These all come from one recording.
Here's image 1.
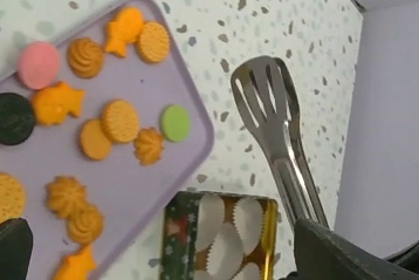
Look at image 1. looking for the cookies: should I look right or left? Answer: Left.
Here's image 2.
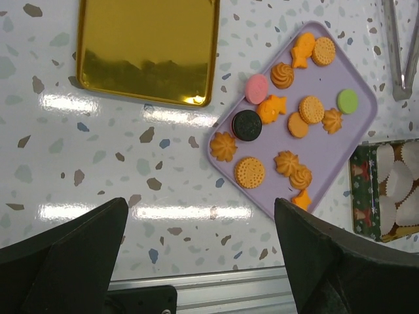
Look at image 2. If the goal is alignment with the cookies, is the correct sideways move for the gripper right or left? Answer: Right.
